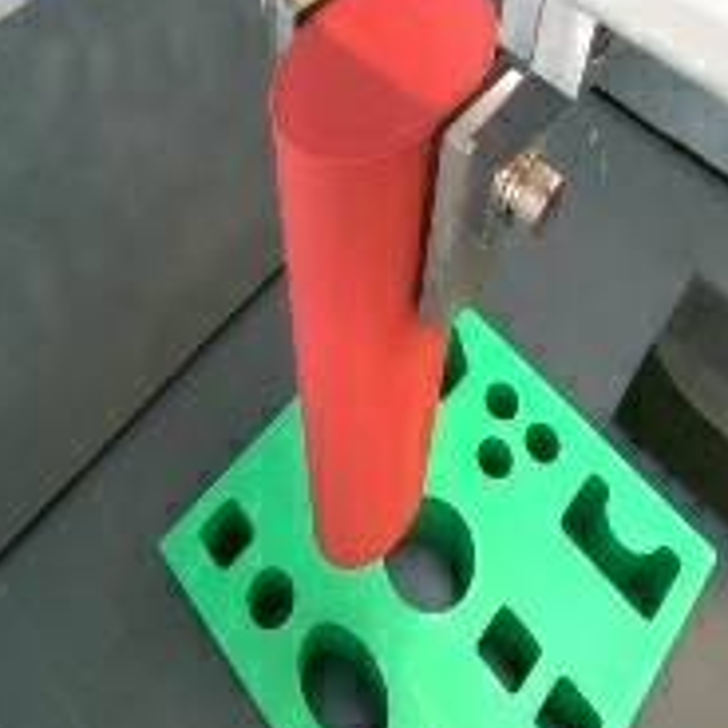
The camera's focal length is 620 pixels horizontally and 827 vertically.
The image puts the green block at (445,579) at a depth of 40.0 centimeters.
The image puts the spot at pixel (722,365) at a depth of 46.0 centimeters.
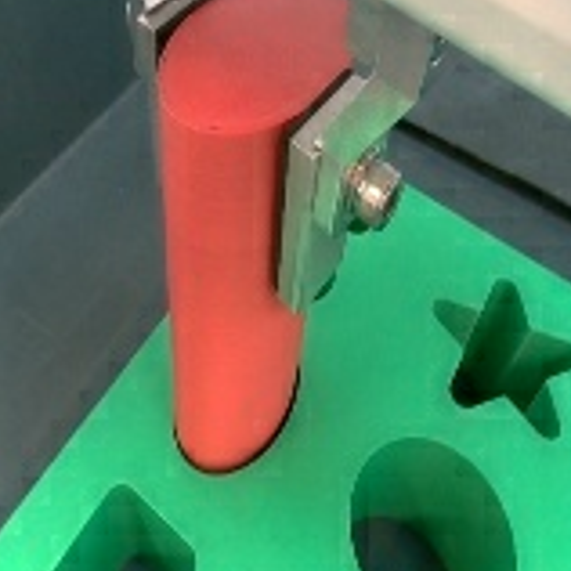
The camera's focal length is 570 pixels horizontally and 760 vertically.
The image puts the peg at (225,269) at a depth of 12.7 centimeters.
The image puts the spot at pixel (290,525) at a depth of 17.8 centimeters.
